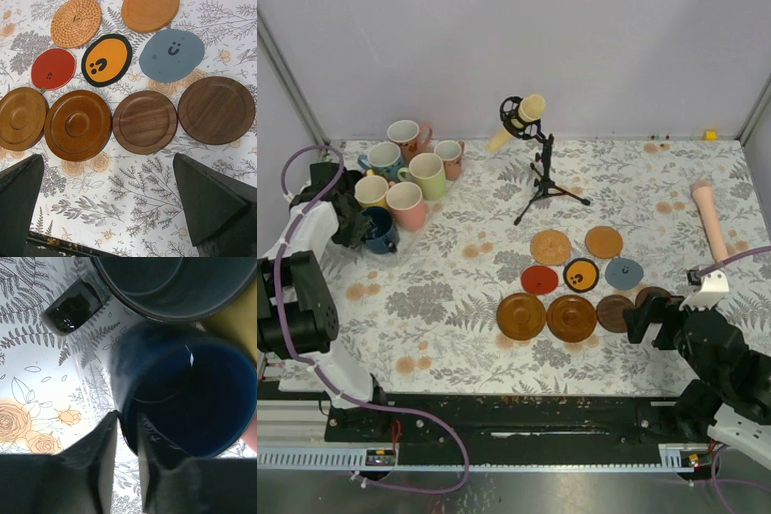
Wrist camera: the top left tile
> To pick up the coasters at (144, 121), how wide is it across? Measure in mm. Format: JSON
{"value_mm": 88}
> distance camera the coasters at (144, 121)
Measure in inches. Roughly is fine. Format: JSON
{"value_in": 12}
